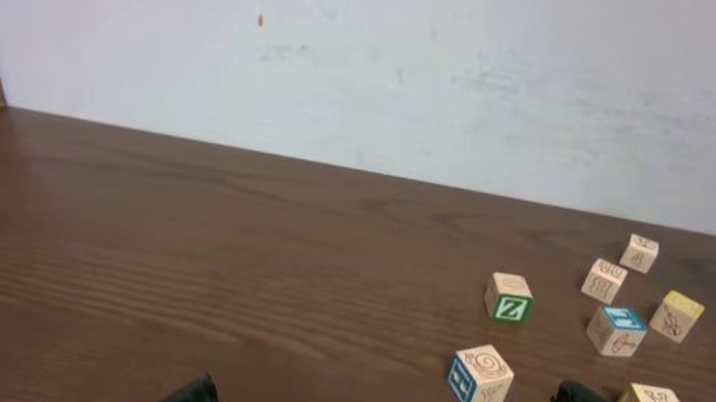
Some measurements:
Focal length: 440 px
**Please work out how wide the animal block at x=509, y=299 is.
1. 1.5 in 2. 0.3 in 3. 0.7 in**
1. 1.5 in

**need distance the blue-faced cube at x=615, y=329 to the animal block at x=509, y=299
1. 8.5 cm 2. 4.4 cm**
1. 8.5 cm

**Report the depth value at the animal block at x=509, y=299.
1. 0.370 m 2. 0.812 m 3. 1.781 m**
1. 0.370 m

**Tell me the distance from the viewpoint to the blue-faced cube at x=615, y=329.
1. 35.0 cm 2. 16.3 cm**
1. 35.0 cm

